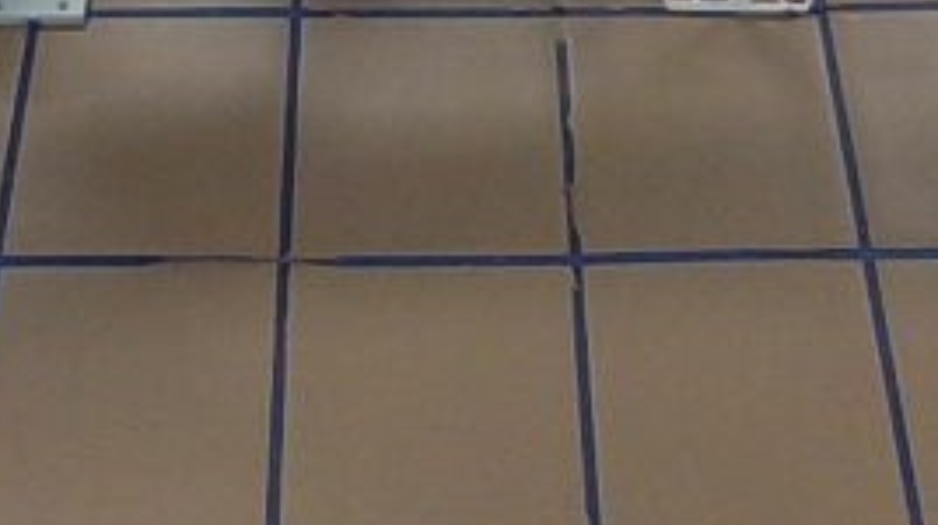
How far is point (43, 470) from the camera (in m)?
0.979
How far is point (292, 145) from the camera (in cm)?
111.3
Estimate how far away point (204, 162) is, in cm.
110.4
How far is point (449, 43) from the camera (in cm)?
116.0
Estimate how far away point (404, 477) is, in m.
0.972
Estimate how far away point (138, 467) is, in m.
0.978
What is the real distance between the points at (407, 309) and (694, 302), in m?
0.230
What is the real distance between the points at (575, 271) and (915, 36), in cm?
38.4
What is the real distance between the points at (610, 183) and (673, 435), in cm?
21.4
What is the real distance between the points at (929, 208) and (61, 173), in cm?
73.0
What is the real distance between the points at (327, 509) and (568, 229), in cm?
29.5
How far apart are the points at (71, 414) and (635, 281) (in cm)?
45.7
